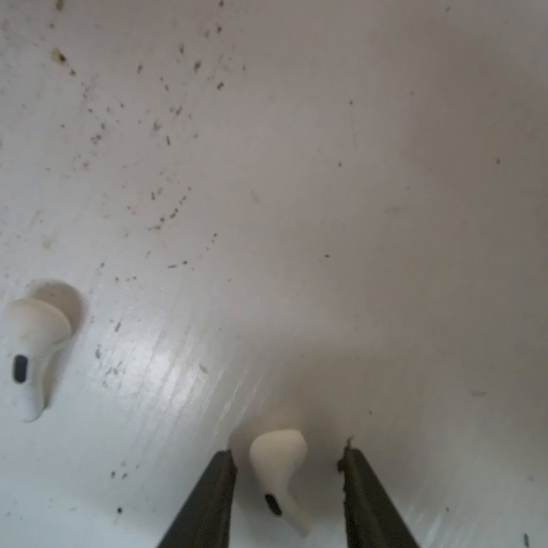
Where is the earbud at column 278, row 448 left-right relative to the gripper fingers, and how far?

For the fingers to line up with the earbud at column 278, row 448, the hand should shift 0.002 metres to the left.

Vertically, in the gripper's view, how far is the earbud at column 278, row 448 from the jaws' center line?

In the end effector frame, the vertical misalignment between the approach axis and the earbud at column 278, row 448 is 0.005 metres up.

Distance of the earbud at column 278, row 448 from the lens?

Looking through the camera, the earbud at column 278, row 448 is about 0.095 metres away.

